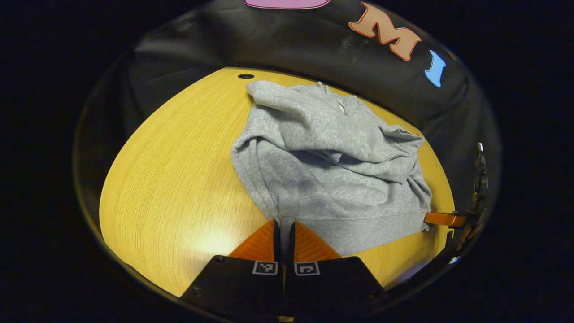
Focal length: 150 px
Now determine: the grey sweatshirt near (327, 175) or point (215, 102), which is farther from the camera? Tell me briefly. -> Farther: point (215, 102)
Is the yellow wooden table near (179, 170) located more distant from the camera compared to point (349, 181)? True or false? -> false
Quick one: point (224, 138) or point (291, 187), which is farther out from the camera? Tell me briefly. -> point (224, 138)
